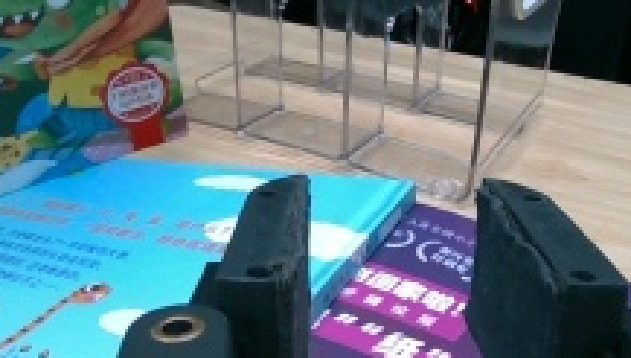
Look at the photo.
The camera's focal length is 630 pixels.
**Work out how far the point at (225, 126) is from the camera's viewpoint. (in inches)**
17.2 inches

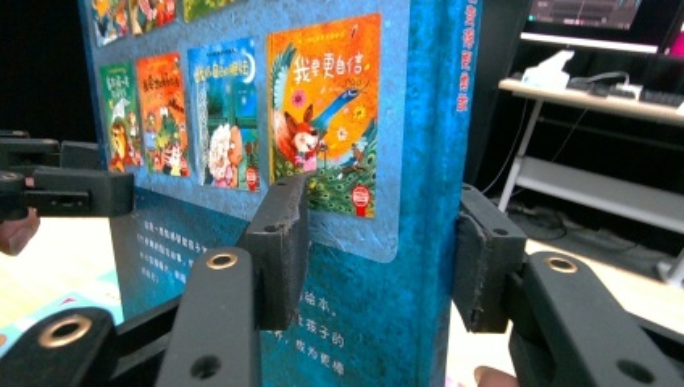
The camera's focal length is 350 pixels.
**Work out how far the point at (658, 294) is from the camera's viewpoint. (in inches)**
16.2 inches

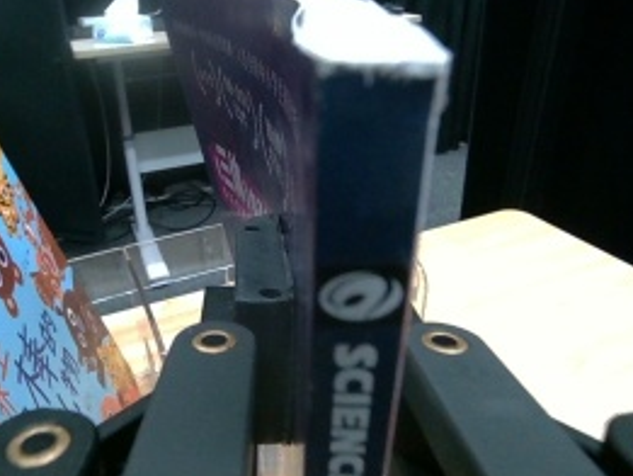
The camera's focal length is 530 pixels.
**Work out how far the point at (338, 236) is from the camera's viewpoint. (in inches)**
2.0 inches

